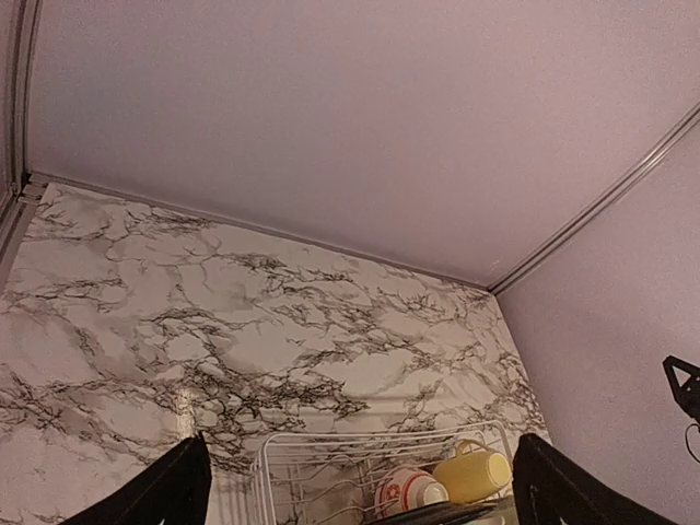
I'd like the distance from the camera to the spot at [474, 31]. Report lengths in centimeters. Leave out the unit. -> 44.1
I'd like the distance from the camera to the spot at [195, 424]. Report lengths in centimeters. Leave out the unit. -> 39.1
I'd like the distance from the camera to the spot at [443, 35]. Report lengths in centimeters. Leave out the unit. -> 44.3
I'd like the distance from the camera to the spot at [366, 177]. Report lengths in centimeters. Leave out the unit. -> 63.8
I'd like the distance from the camera to the spot at [573, 417]. Report lengths in centimeters. Leave out the unit. -> 78.2
